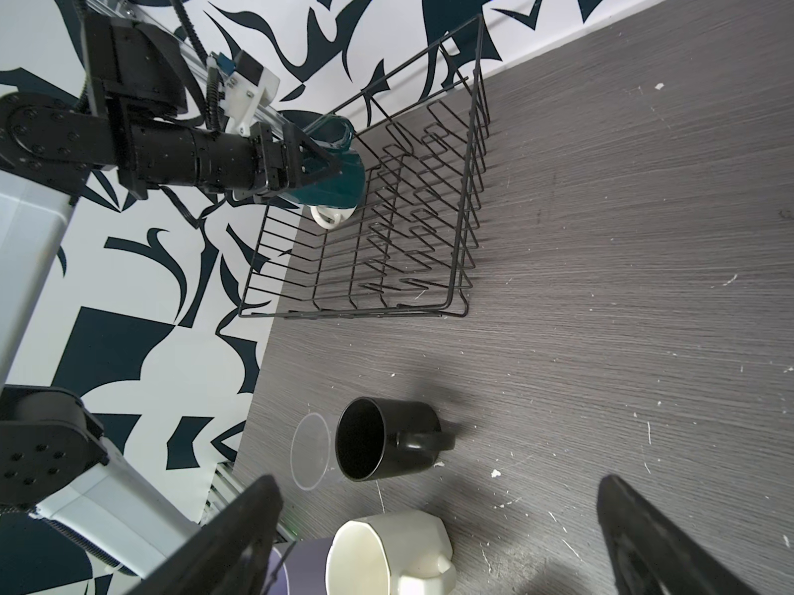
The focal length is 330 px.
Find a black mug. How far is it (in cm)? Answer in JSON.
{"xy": [389, 437], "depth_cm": 33.8}
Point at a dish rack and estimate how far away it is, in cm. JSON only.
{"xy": [389, 265], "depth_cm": 52.9}
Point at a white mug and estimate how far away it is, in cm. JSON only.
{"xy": [389, 554], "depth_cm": 28.7}
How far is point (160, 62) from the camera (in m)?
0.296
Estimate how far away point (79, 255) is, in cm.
54.8
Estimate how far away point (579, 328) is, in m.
0.342
